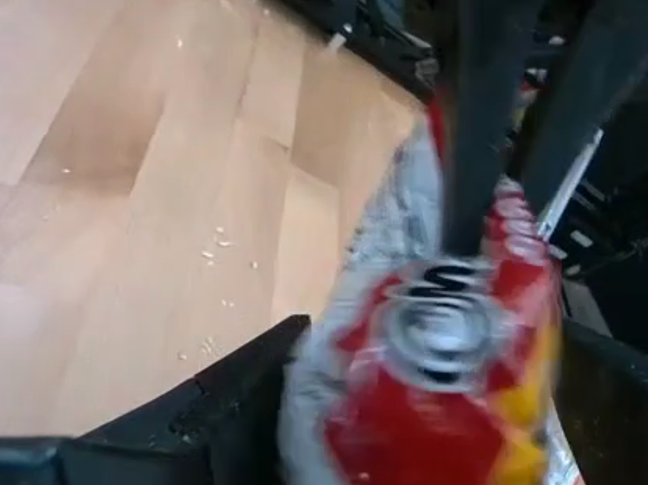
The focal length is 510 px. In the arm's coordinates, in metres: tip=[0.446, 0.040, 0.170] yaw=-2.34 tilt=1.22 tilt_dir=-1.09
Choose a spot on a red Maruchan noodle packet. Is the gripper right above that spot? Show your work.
Red Maruchan noodle packet: at (439, 443)
Spot straight below the gripper: (425, 335)
Error right in the picture ≈ -0.020 m (measured in the arm's xy plane; from this camera angle, the point appears right of the landing spot)
Error up in the picture ≈ -0.036 m
Picture right, in the arm's axes = (cos(yaw), sin(yaw)) = (cos(-2.34), sin(-2.34)) = (-0.696, -0.718)
Picture up, in the arm's axes = (-sin(yaw), cos(yaw)) = (0.718, -0.696)
Move = error right * picture right + error up * picture up = -0.020 * (-0.696, -0.718) + (-0.036) * (0.718, -0.696) = (-0.012, 0.039) m
Goal = tip + move = (0.446, 0.040) + (-0.012, 0.039) = (0.434, 0.079) m
Length of the move = sqrt((-0.012)^2 + 0.039^2) = 0.041 m
Lined up (within 0.02 m)? 0.041 >= 0.02, so no
